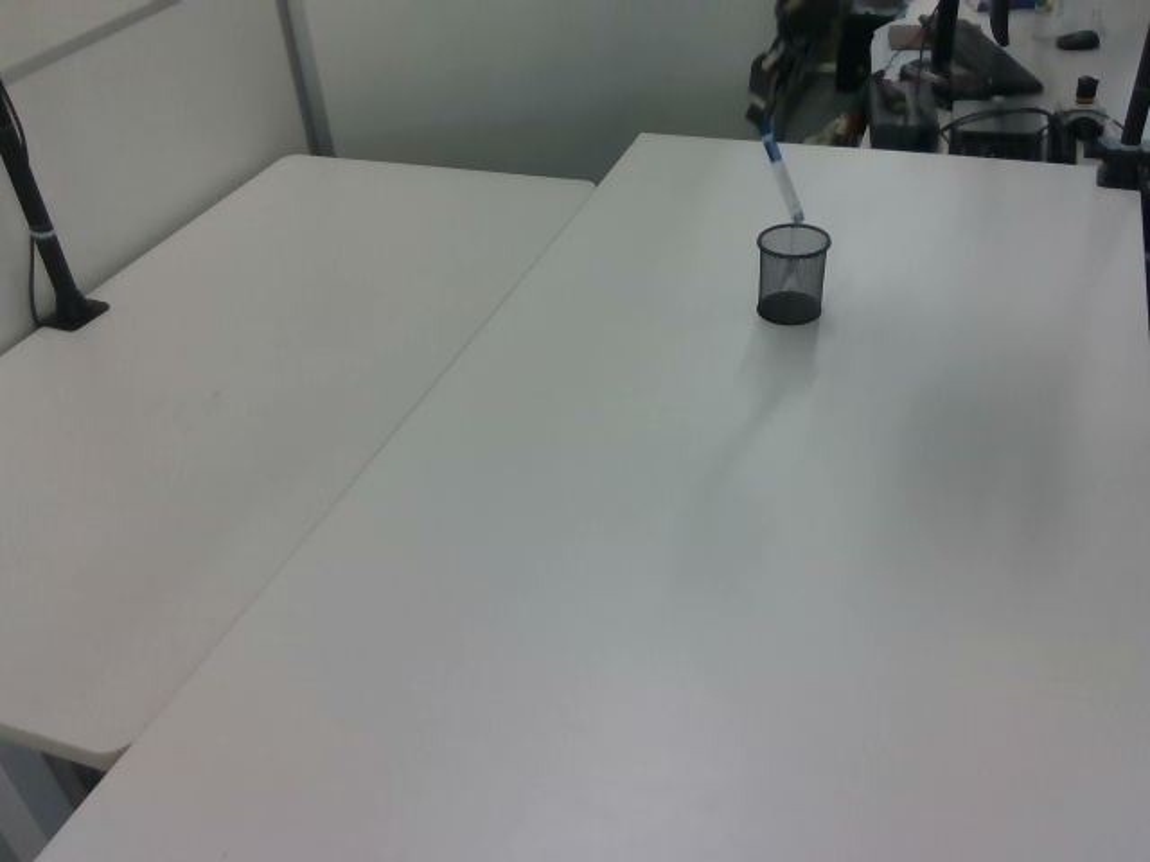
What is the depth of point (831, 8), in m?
1.140
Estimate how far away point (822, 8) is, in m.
1.140
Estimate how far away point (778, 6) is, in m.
1.174
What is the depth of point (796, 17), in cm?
115.7
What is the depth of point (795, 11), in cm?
115.6
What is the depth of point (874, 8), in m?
1.016
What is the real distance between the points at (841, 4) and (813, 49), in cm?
7.2
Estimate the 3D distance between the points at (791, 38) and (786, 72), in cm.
4.9
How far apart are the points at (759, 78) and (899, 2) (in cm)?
23.1
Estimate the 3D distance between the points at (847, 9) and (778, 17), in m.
0.071
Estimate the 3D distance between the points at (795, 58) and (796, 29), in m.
0.042
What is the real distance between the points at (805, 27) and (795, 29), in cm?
1.2
